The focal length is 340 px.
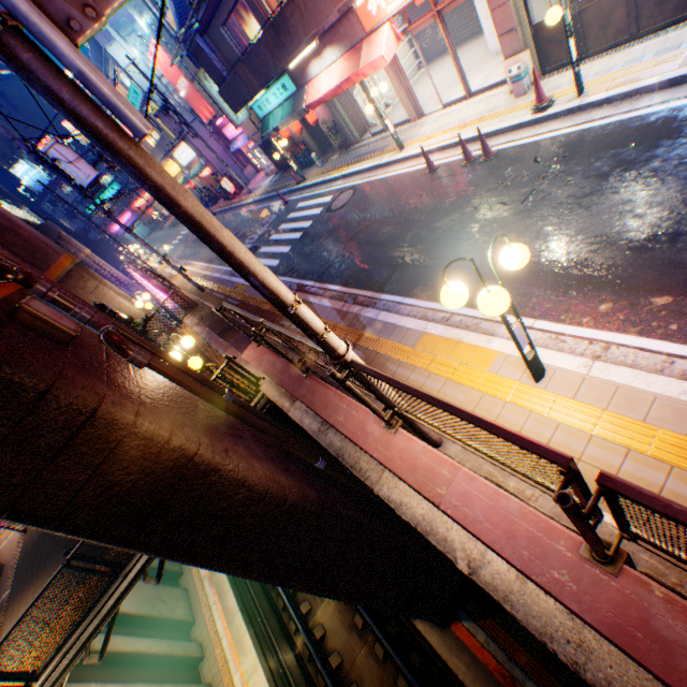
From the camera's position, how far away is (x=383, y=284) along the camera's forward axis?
8.56m

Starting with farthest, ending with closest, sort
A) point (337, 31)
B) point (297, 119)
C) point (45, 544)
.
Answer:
point (297, 119), point (337, 31), point (45, 544)

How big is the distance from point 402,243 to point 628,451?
6923 millimetres

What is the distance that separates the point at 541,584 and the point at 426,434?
212 cm

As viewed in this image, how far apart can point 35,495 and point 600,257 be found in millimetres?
7765

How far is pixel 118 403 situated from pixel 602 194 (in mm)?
8046

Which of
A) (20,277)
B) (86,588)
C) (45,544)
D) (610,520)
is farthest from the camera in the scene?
(45,544)

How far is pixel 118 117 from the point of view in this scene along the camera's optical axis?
6.77 ft

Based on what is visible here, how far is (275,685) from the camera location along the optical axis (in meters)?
10.5

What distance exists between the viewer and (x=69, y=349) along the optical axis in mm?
3846

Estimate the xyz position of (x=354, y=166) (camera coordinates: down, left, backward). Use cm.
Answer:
(-760, -49, -1479)

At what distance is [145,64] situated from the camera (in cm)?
2423

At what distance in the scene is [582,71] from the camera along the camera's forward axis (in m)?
8.40

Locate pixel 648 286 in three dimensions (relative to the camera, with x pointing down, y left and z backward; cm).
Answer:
(-78, -416, -468)

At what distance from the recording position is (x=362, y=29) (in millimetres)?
11242

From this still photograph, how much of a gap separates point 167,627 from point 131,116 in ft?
55.3

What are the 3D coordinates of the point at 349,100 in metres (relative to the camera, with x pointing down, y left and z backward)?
(-11.14, -0.27, -15.74)

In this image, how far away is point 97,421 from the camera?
338 centimetres

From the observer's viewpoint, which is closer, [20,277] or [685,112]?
[20,277]

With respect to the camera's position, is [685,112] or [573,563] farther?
[685,112]

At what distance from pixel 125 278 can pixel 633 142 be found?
1882 inches

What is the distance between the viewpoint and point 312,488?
5660 mm
